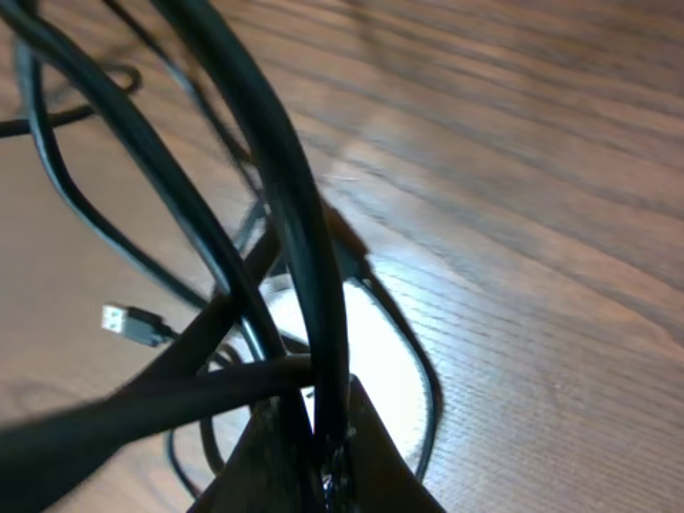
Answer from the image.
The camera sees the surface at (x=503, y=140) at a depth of 18.1 centimetres.
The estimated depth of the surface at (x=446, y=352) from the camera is 21.7 centimetres.
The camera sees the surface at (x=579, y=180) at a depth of 17.9 centimetres.
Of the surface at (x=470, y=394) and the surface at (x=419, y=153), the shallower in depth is the surface at (x=419, y=153).
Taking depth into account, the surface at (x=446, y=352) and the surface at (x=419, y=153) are 9.2 centimetres apart.
